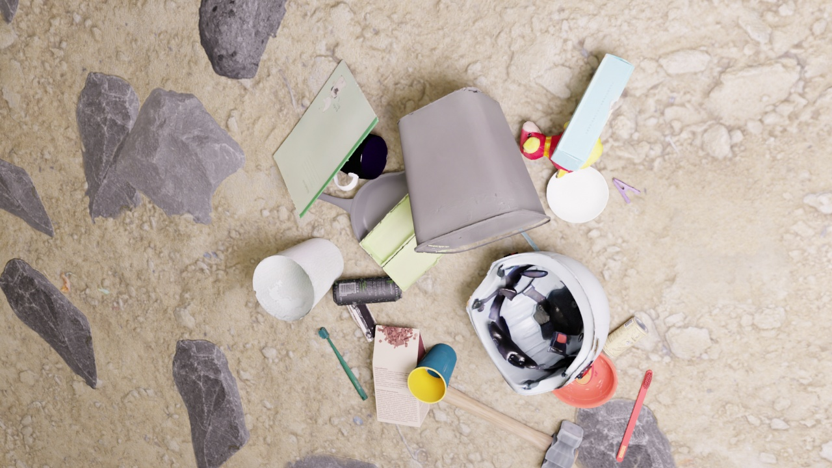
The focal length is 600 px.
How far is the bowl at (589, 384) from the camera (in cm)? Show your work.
Edge pixels: (562, 402), (613, 362)
Real size ≈ 12.1 cm
Size in pixels = √((613 - 562)² + (402 - 362)²) = 65 px
Depth = focal length × real size / size in pixels = 600 × 12.1 / 65 = 111.7 cm
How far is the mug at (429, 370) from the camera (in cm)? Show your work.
Edge pixels: (442, 343), (421, 401)
Real size ≈ 12.3 cm
Size in pixels = √((442 - 421)² + (401 - 343)²) = 62 px
Depth = focal length × real size / size in pixels = 600 × 12.3 / 62 = 119.0 cm
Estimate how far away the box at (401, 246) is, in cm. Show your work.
Edge pixels: (383, 217), (431, 268)
Real size ≈ 13.3 cm
Size in pixels = √((431 - 383)² + (268 - 217)²) = 70 px
Depth = focal length × real size / size in pixels = 600 × 13.3 / 70 = 114.0 cm
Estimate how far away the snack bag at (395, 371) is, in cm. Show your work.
Edge pixels: (396, 326), (403, 425)
Real size ≈ 20.7 cm
Size in pixels = √((403 - 396)² + (425 - 326)²) = 99 px
Depth = focal length × real size / size in pixels = 600 × 20.7 / 99 = 125.5 cm
